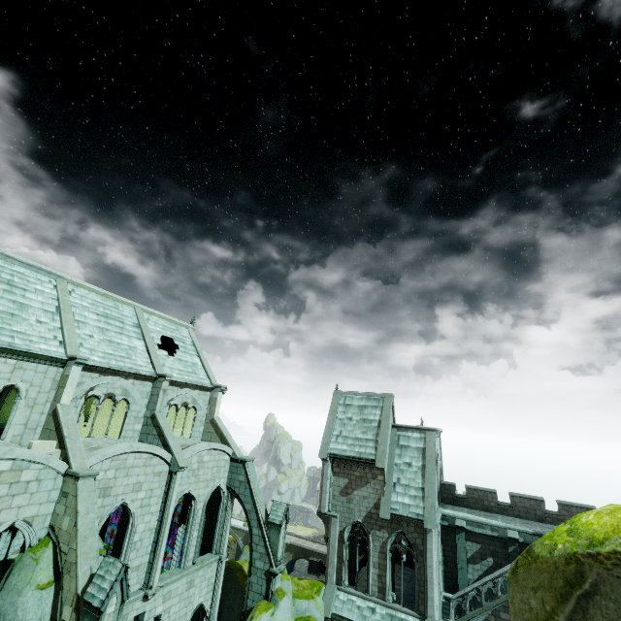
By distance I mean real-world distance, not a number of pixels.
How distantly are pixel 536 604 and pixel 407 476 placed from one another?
22.0 metres

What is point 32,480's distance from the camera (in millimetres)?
12891

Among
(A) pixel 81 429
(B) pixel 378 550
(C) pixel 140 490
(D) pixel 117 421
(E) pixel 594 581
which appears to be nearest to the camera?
(E) pixel 594 581

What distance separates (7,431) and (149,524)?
8.75 m

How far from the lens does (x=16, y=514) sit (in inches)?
488

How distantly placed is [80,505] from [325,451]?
1714cm

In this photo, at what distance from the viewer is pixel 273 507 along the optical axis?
21.6 meters

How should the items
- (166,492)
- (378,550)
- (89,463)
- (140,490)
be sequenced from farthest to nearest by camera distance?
(378,550) → (166,492) → (140,490) → (89,463)

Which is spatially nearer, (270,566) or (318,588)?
(270,566)

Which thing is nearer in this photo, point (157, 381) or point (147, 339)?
point (157, 381)

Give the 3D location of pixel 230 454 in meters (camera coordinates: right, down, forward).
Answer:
(-6.08, 10.94, 23.58)

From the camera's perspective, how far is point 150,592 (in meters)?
16.6

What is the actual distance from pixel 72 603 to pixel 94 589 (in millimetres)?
1388

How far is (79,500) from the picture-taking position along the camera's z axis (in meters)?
13.0

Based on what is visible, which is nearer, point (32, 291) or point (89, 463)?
point (89, 463)

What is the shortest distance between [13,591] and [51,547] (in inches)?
57.9

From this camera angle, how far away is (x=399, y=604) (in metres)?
20.9

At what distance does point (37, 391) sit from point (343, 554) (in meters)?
22.7

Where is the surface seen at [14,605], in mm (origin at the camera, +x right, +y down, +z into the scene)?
(-10889, 10854, 11406)

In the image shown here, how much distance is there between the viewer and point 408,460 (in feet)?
80.6

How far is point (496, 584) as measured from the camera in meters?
19.5

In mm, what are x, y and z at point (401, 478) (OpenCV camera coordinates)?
(6962, 12919, 23828)

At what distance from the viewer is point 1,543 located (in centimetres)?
2350
